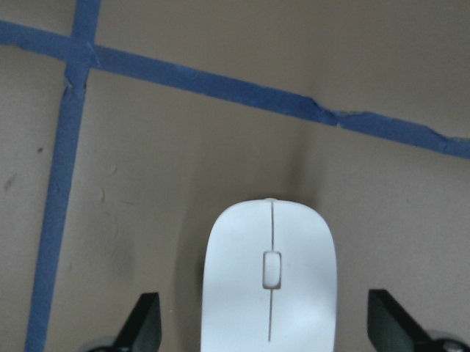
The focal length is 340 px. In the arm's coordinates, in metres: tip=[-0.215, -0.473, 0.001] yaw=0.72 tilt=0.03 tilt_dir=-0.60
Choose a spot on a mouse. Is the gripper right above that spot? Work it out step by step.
Mouse: pixel (269, 284)
Spot straight below the gripper: (262, 301)
Error right in the picture ≈ 0.001 m
Error up in the picture ≈ 0.018 m
Picture right, in the arm's axes = (cos(yaw), sin(yaw)) = (cos(0.72), sin(0.72)) = (0.752, 0.659)
Picture up, in the arm's axes = (-sin(yaw), cos(yaw)) = (-0.659, 0.752)
Move = error right · picture right + error up · picture up = 0.001 · (0.752, 0.659) + 0.018 · (-0.659, 0.752) = (-0.011, 0.014) m
Goal = tip + move = (-0.215, -0.473) + (-0.011, 0.014) = (-0.226, -0.459) m
Length of the move = √((-0.011)² + 0.014²) = 0.018 m
Lined up (within 0.02 m)? 0.018 < 0.02, so yes
